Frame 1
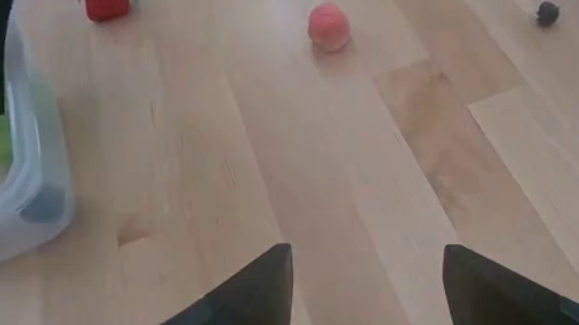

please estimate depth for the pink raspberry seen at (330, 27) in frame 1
Roughly 28.4 cm.
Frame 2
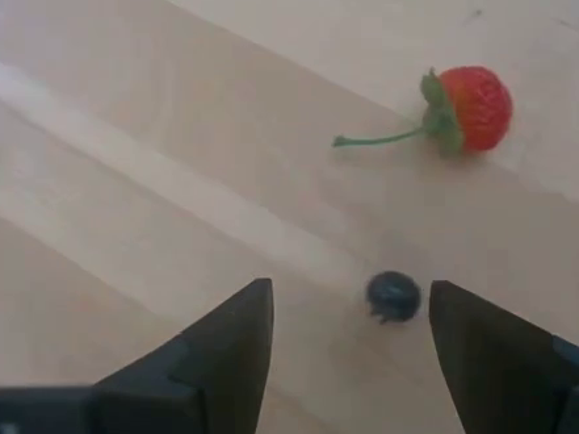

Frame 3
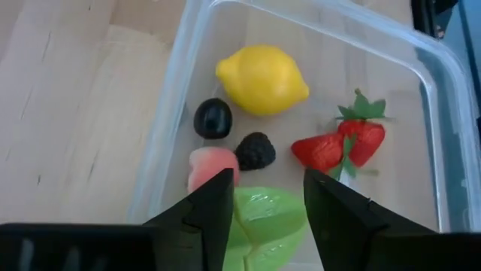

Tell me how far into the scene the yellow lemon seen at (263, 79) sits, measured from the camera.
Roughly 14.1 cm.
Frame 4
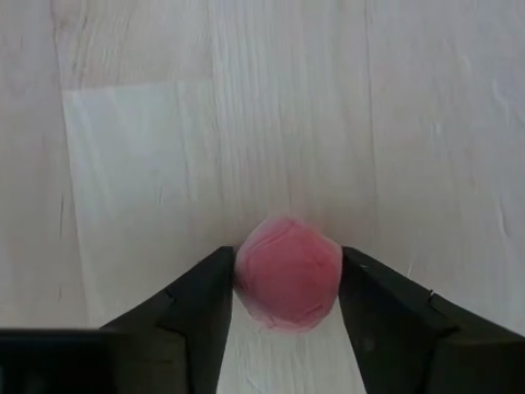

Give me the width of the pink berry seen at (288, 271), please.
Roughly 2.8 cm.
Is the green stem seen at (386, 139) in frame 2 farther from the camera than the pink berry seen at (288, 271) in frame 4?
Yes.
